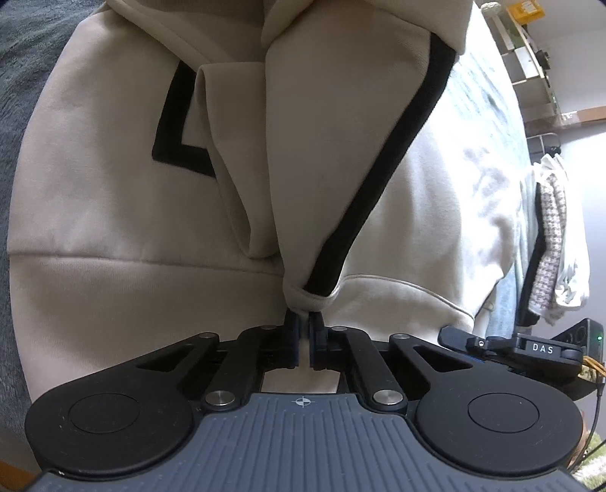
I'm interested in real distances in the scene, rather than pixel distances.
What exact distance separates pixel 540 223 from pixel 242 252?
0.614m

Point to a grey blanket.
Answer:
(23, 76)

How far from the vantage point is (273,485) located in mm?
38

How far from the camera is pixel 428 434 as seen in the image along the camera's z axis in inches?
1.89

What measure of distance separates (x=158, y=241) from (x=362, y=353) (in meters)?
0.114

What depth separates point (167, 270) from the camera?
138mm

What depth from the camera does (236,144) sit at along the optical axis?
0.421ft

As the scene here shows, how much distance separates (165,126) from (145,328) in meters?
0.108

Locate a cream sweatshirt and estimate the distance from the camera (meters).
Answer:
(114, 212), 0.123 meters

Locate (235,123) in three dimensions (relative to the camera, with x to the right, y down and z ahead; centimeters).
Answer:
(-3.4, -6.2, 12.7)

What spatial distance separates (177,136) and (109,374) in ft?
0.398

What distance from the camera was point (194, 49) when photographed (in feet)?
0.404

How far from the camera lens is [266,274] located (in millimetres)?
160

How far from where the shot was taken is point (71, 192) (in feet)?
0.358

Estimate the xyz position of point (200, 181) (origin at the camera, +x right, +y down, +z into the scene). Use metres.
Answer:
(-0.057, -0.037, 0.145)

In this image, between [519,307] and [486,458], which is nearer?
[486,458]

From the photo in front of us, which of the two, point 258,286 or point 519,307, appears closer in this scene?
point 258,286

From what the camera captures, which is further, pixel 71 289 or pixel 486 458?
pixel 71 289

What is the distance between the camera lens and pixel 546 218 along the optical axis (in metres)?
0.439
